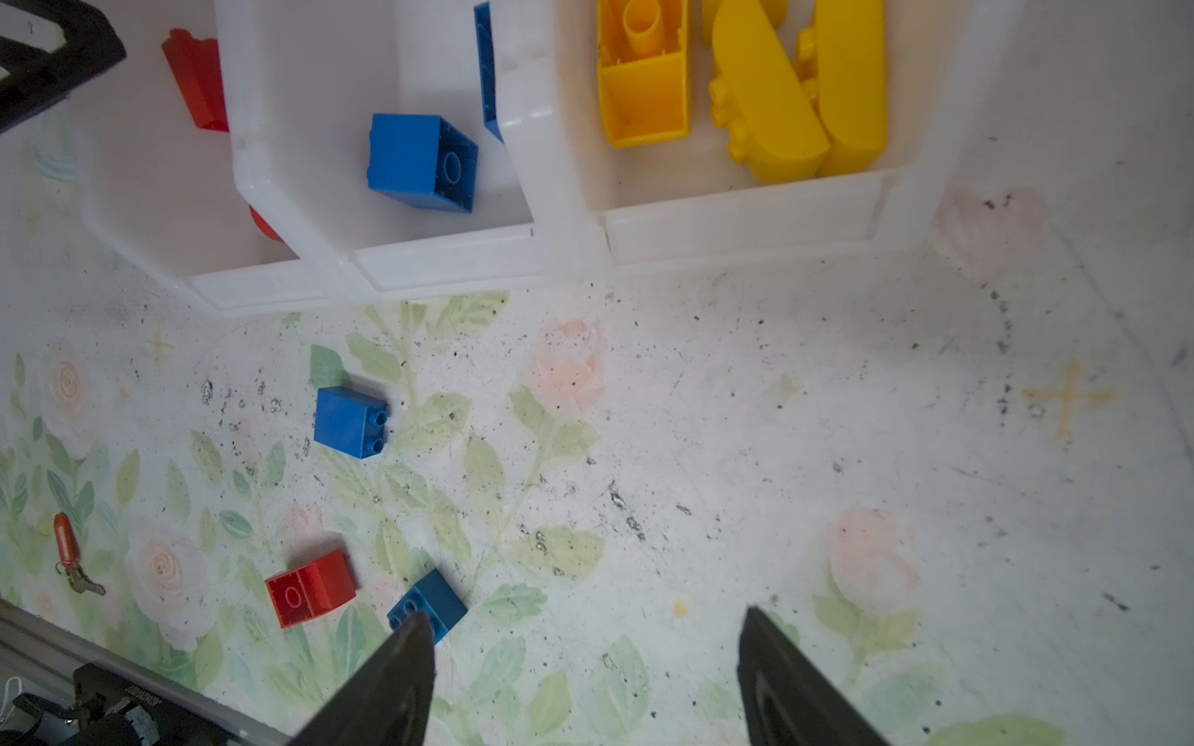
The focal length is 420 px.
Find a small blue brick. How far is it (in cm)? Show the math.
Pixel: (350, 415)
Edges: (316, 410), (384, 434)
Size in pixels = √((384 - 316)² + (434 - 410)²) = 72 px
True size ≈ 4.5 cm
Depth = focal length × true size / size in pixels = 420 × 4.5 / 72 = 26.2 cm
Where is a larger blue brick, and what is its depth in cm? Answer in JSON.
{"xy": [420, 153], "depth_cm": 19.4}
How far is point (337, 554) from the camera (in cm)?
28.1
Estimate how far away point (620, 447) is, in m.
0.218
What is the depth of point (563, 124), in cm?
13.5
